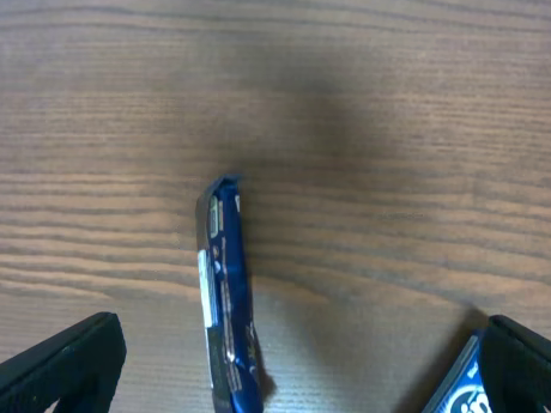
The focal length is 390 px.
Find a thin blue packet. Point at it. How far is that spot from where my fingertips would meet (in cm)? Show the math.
Where the fingertips would meet: pixel (293, 336), depth ≈ 9.5 cm
Thin blue packet: pixel (224, 281), depth ≈ 21.4 cm
Ahead = object depth − fingertip depth = 21.4 − 9.5 = 11.9 cm
Right of the fingertips ≈ -3.9 cm
Down from the fingertips ≈ 1.2 cm
Total distance = √(ahead² + right² + down²) = √(11.9² + (-3.9)² + 1.2²) = 12.6 cm
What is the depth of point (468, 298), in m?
0.234
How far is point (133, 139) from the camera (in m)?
0.267
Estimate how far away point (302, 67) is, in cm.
27.8
